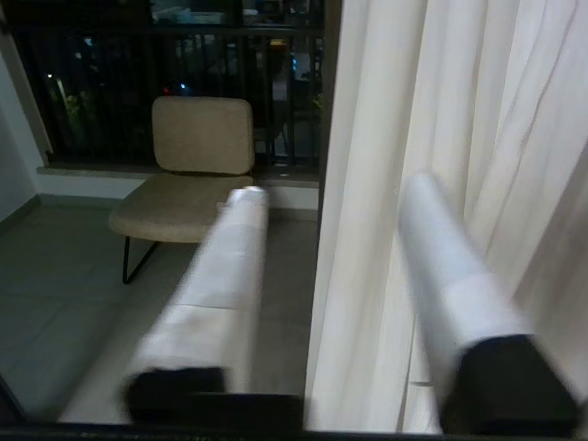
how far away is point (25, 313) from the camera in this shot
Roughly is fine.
I'd estimate 1.8 m.

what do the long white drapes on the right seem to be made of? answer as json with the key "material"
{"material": "fabric"}

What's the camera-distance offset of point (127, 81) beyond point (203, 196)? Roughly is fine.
0.3 m, approximately.

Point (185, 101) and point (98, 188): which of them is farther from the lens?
Point (98, 188) is further away.

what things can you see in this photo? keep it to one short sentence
there's a tan chair, a white curtain, a dark railing, a tiled floor and two white gripper fingers.

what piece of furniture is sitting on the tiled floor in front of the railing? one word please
chair

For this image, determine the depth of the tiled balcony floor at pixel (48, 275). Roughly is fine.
The camera is 2.0 m from the tiled balcony floor at pixel (48, 275).

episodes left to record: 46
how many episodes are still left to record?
46 episodes

